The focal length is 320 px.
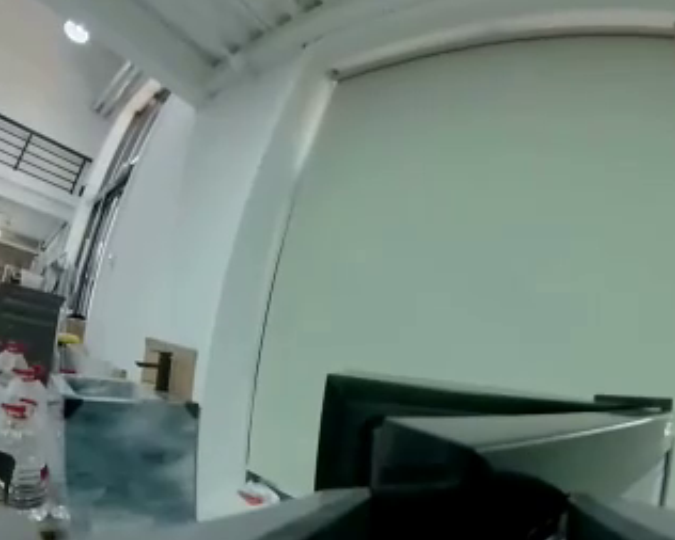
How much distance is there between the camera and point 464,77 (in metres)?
1.300

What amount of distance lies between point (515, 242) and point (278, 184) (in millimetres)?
1158

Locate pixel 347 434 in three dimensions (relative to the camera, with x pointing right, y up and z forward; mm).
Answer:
(1, -143, 270)

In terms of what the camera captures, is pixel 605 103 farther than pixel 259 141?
No

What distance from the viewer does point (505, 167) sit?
3.362ft

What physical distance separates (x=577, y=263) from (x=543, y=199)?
25.4cm

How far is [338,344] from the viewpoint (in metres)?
1.231

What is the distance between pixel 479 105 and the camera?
119.2cm

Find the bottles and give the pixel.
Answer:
[13,415]

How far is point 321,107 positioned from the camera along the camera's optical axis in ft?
6.028

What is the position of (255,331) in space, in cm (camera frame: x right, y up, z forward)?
(-38.3, -27.3, 154.0)

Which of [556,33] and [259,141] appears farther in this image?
[259,141]

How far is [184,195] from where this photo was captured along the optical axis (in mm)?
2043

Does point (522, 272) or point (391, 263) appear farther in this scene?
point (391, 263)

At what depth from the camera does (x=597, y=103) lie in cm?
88.1

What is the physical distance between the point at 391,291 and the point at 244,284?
703mm

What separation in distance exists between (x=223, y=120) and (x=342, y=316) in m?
1.585

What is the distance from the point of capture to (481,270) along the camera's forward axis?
957 millimetres
